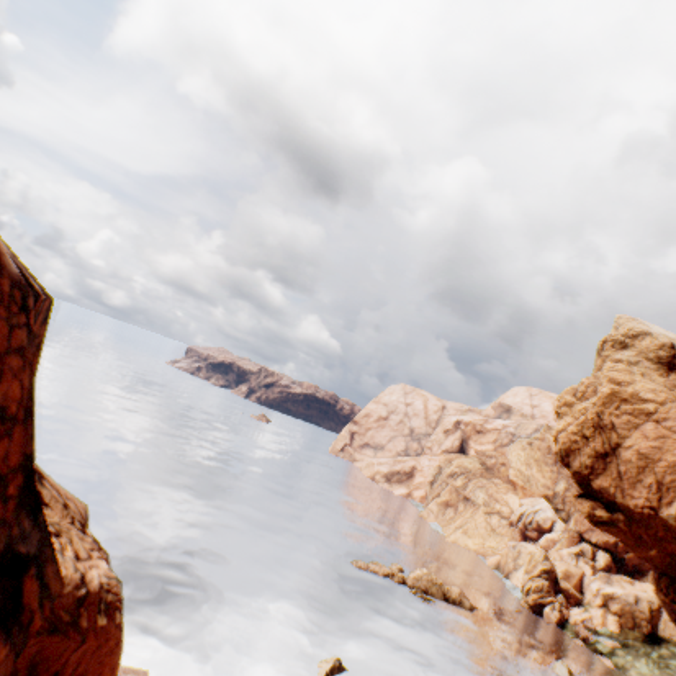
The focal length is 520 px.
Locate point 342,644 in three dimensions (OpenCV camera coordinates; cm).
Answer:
(37, 2810, 5068)

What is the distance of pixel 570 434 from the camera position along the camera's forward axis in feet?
197

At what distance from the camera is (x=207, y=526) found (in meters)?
66.6

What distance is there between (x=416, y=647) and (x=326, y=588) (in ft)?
37.4

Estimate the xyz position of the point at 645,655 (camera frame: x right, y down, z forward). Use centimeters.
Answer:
(4069, 4178, 7365)

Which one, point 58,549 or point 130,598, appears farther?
point 130,598

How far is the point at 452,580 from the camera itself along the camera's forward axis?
82.4 m

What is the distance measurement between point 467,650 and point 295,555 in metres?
22.1

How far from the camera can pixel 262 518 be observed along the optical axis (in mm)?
77749

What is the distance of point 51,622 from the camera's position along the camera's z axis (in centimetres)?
1175

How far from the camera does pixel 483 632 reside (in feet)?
218

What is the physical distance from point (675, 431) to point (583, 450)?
9233 millimetres

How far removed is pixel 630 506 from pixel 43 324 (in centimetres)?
5753

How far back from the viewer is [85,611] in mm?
12961

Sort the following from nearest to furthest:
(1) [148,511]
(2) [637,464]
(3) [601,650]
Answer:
(2) [637,464]
(1) [148,511]
(3) [601,650]

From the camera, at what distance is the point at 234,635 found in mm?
45175

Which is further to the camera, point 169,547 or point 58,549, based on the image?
point 169,547

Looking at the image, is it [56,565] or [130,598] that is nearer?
[56,565]

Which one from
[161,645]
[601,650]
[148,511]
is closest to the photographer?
[161,645]

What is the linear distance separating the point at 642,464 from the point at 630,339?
67.9ft

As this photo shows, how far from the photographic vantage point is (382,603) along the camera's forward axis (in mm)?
63565

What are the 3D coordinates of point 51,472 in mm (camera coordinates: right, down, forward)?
(-35160, 16222, 64740)

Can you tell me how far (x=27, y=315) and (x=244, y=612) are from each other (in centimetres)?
4970
